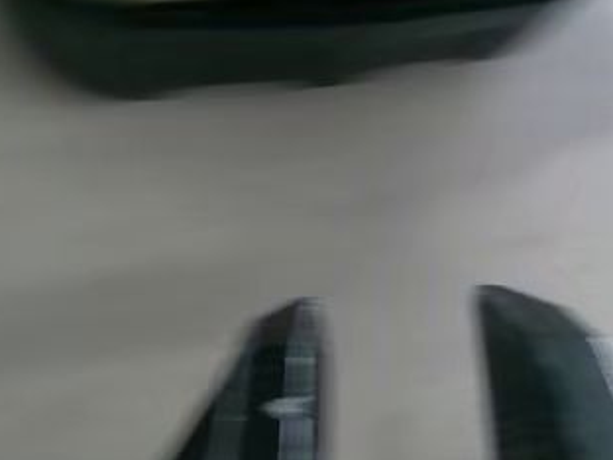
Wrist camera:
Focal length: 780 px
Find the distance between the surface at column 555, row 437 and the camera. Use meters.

0.068 meters

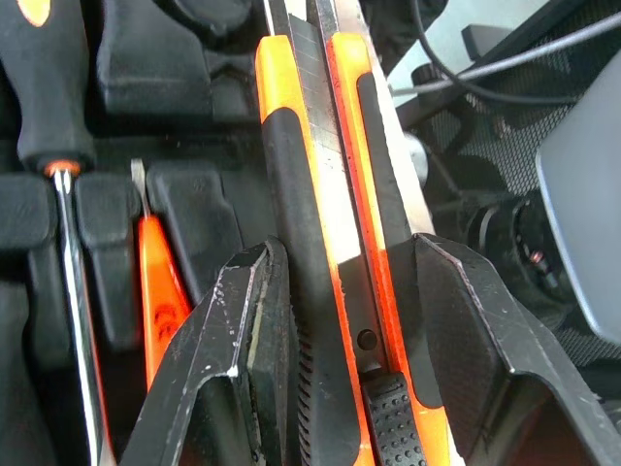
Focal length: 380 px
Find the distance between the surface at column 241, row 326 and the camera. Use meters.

0.065 meters

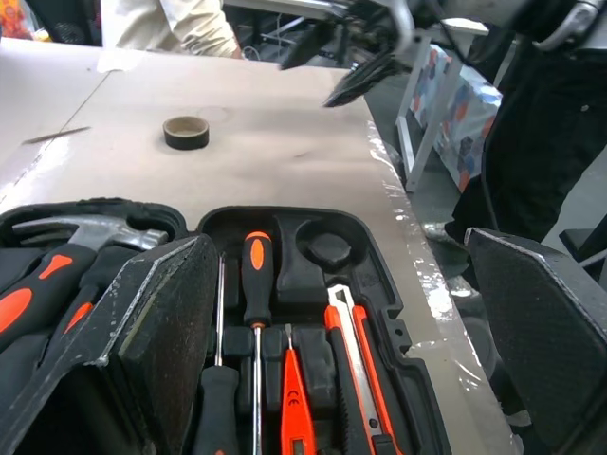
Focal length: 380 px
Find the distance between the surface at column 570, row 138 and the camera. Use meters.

0.882 meters

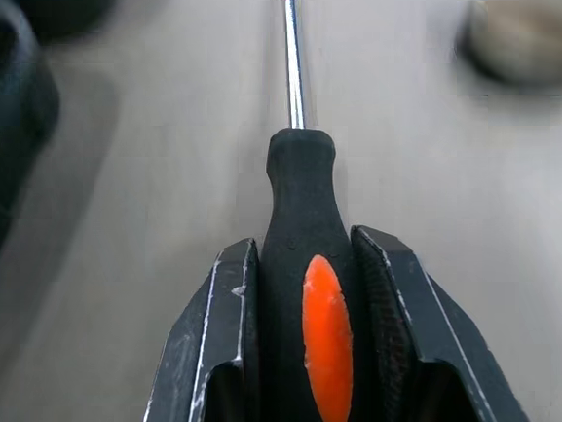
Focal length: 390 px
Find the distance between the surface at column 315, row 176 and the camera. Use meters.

0.099 meters

